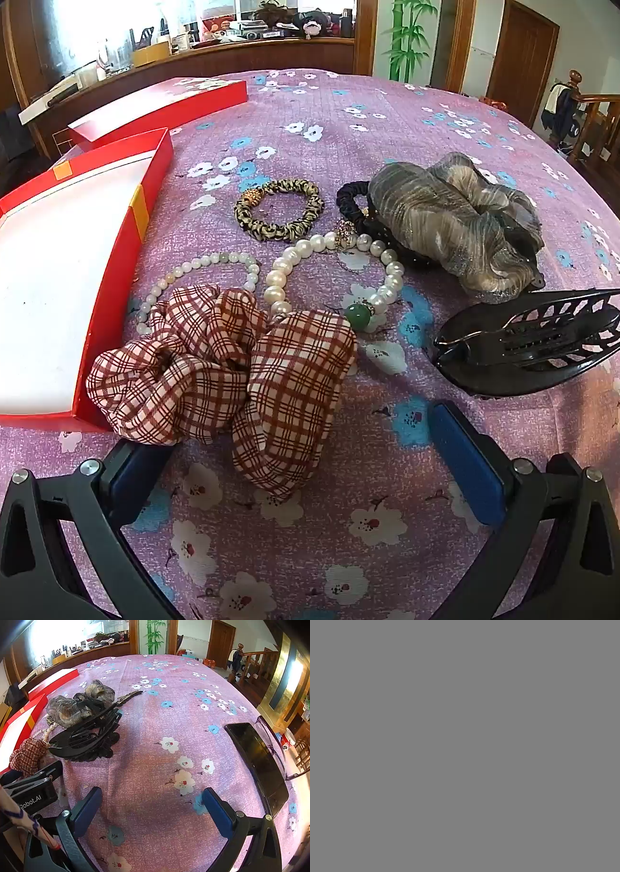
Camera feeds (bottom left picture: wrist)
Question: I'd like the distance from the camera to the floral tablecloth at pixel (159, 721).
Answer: about 17.0 centimeters

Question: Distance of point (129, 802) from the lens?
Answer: about 10.7 centimeters

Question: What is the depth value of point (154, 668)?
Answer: about 32.2 centimeters

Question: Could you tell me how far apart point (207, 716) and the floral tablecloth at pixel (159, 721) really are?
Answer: about 8.6 centimeters

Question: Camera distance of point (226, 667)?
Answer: about 274.3 centimeters

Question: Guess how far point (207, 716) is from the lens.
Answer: about 18.1 centimeters

